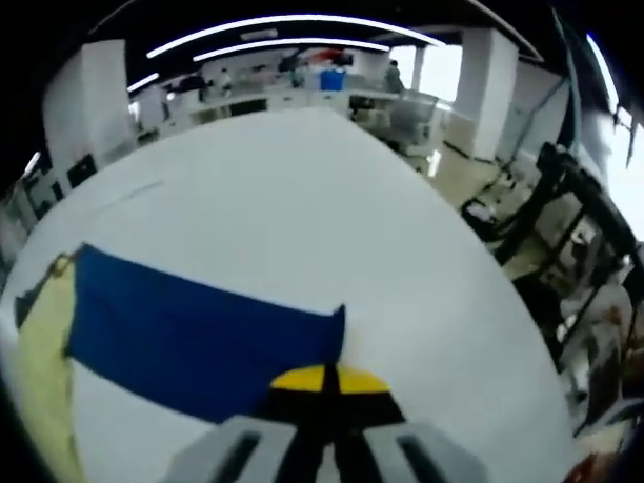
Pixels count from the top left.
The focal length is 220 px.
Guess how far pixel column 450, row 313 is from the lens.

14.0 centimetres

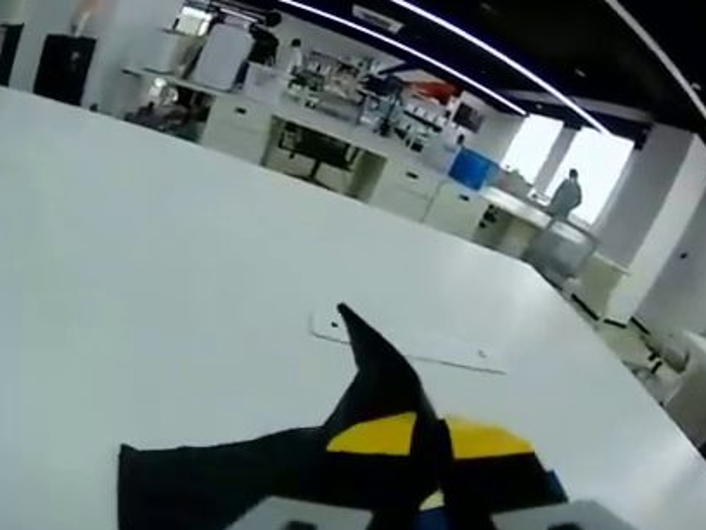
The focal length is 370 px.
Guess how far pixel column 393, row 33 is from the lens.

515.9 centimetres

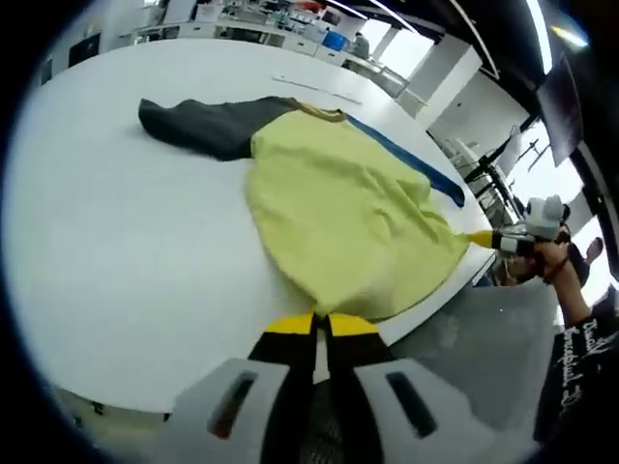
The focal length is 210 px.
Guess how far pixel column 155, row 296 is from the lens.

10.9 centimetres

